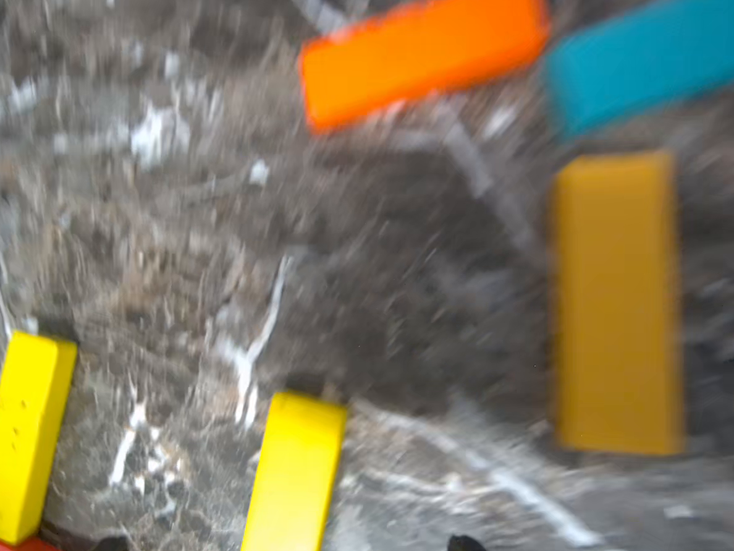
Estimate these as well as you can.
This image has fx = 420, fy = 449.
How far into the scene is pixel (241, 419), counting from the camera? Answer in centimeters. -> Roughly 17.2 cm.
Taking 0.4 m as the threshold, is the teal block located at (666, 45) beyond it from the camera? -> No.
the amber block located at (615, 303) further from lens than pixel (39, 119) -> No.
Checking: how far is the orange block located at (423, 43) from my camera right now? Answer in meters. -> Roughly 0.179 m.
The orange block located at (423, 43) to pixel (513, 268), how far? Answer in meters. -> Roughly 0.089 m.
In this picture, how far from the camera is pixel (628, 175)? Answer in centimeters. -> Roughly 16.4 cm.
